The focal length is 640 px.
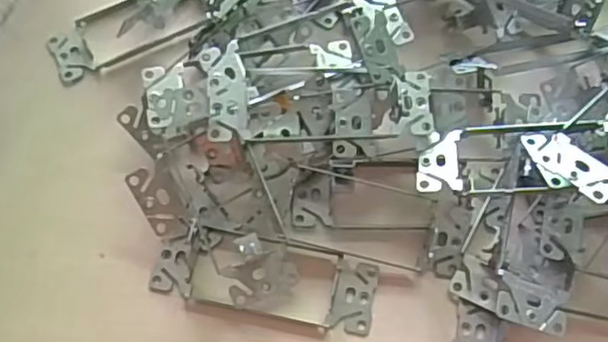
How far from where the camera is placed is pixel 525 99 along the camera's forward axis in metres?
0.32

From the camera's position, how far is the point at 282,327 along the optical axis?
296 millimetres

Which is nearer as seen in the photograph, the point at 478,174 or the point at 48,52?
the point at 478,174

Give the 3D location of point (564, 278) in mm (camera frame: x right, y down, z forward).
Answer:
(118, 49, 284)

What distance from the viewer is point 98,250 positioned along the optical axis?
31.6 centimetres

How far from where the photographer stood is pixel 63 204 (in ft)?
1.08

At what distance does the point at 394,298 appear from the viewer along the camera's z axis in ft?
0.98

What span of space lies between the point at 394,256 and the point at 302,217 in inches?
1.92

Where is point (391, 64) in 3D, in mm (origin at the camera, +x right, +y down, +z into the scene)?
(43, -52, 308)

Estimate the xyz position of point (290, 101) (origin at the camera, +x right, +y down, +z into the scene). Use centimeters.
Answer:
(-0.6, -3.3, 30.3)

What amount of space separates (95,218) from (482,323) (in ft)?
0.64

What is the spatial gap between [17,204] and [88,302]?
0.07 meters

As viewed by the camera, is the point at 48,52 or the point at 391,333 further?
the point at 48,52

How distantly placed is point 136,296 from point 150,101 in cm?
9.5

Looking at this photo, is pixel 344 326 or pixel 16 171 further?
pixel 16 171

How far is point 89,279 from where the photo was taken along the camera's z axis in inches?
12.26

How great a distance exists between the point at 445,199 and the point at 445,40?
10.1 cm

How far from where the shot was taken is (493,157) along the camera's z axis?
12.71 inches

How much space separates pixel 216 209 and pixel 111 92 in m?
0.09

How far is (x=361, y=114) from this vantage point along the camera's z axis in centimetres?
30.6

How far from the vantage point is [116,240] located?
0.32 metres
